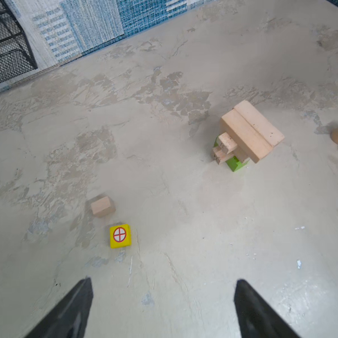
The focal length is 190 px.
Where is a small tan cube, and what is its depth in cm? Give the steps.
Pixel: (103, 207)
Opposite edges: (92, 211), (112, 202)
Span in the image = sqrt((112 - 92)**2 + (211 - 202)**2) = 22 px
Physical span ~ 3.4 cm
Distance from the camera = focal length * physical span / span in the image = 190 * 3.4 / 22 = 29.4 cm
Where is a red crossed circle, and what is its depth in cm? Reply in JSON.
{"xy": [120, 236], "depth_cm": 29.3}
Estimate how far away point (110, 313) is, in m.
0.27
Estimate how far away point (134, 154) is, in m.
0.37
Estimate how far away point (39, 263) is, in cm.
30.4
